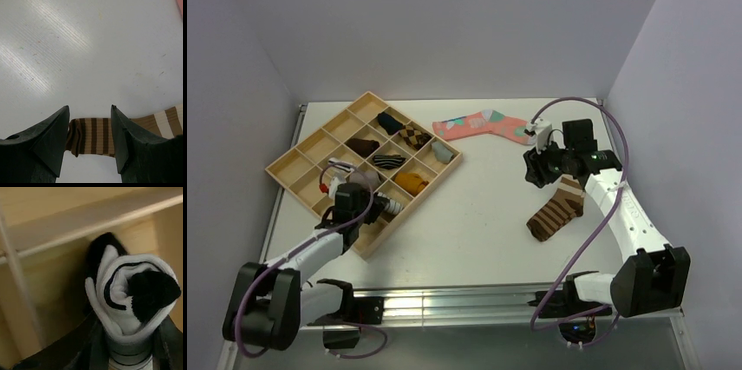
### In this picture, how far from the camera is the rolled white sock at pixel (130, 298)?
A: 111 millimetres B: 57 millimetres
A

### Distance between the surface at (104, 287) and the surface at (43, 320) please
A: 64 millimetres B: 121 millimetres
A

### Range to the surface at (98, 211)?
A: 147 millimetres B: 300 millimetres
A

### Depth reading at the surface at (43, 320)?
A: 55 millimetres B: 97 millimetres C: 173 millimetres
C

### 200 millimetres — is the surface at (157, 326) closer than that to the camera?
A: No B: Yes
B

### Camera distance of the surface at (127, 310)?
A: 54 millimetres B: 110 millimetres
B

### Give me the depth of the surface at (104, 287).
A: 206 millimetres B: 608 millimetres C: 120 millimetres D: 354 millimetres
C

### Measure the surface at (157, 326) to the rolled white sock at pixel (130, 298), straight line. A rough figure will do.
14 millimetres.

